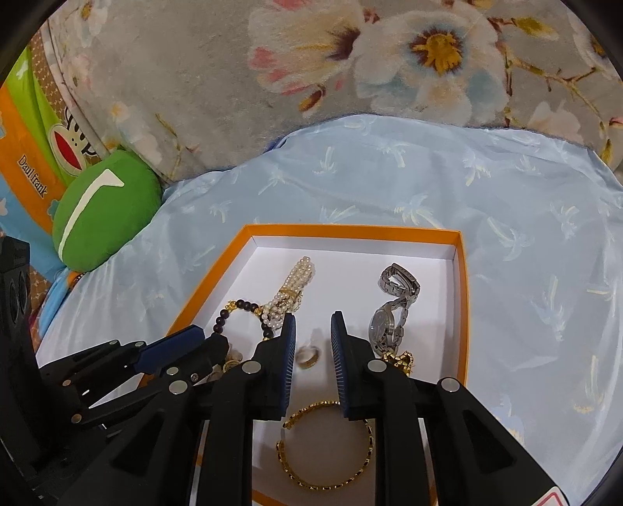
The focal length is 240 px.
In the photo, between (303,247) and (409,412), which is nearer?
(409,412)

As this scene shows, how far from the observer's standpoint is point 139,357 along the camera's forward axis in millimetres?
110

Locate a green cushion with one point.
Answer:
(104, 210)

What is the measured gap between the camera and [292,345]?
10.3cm

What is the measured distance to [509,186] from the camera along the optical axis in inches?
7.22

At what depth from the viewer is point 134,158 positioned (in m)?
0.436

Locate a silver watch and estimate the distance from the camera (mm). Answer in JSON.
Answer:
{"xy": [389, 311], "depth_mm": 157}

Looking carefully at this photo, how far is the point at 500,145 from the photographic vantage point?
0.695ft

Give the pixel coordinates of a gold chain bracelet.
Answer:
[327, 447]

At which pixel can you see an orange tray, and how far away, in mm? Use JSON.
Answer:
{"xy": [350, 230], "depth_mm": 199}

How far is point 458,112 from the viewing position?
243 millimetres

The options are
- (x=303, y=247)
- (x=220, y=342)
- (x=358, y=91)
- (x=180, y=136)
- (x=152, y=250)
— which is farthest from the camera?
(x=180, y=136)

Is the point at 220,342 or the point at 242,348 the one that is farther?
the point at 242,348

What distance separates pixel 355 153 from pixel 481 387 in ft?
0.907

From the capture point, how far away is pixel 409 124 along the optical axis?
0.861 ft

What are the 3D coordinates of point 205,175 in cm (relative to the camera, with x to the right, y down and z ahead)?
(-21.3, -17.1, 42.4)

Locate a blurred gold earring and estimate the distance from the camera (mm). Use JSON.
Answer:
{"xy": [307, 356], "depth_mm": 159}

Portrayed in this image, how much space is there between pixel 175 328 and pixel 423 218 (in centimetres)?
24.2

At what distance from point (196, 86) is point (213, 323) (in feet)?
1.212

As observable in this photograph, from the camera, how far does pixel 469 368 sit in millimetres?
118

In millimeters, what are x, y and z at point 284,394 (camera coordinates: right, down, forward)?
(-9, 44, 71)

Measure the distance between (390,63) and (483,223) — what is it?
0.229m
